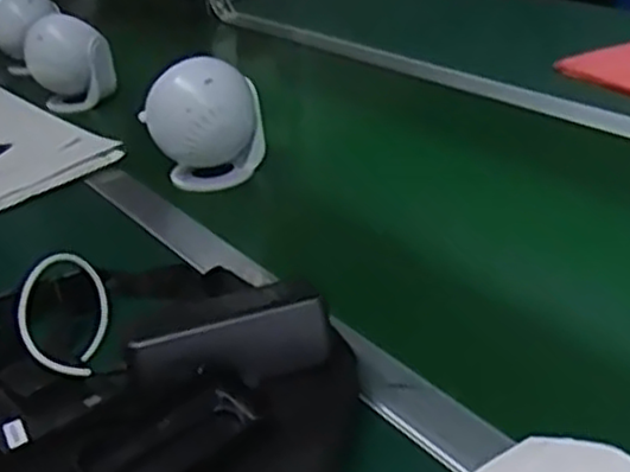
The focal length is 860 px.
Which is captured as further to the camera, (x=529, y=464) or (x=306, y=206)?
(x=306, y=206)

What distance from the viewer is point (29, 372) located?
0.518 meters

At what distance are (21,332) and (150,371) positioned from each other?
0.084m

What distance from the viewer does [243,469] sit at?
46.3 centimetres

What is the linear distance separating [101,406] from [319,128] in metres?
1.330

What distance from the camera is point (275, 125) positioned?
176.5 cm

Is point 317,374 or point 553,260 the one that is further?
point 553,260

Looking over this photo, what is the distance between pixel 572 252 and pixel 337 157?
0.562 m

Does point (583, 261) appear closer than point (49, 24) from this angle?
No

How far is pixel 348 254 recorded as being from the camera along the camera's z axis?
188.4 cm

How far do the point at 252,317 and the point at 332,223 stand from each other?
1.342 m

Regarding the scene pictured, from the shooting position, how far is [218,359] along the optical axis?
0.515 m

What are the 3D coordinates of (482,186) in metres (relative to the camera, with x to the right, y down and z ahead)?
(0.301, -0.089, 1.563)

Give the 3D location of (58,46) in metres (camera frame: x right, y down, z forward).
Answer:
(-0.343, -0.253, 1.128)

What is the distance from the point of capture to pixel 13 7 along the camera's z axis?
4.373ft

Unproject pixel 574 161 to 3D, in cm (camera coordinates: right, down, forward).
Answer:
(42.3, -12.1, 142.0)

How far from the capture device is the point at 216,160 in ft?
2.812

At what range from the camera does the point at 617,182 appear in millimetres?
1358

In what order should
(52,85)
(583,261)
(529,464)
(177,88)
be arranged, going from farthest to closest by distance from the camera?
(583,261) → (52,85) → (177,88) → (529,464)

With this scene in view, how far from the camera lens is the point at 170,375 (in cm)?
50.7

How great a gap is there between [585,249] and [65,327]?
0.999 m

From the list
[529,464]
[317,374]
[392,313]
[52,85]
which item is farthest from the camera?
[392,313]

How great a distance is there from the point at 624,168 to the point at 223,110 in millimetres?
775
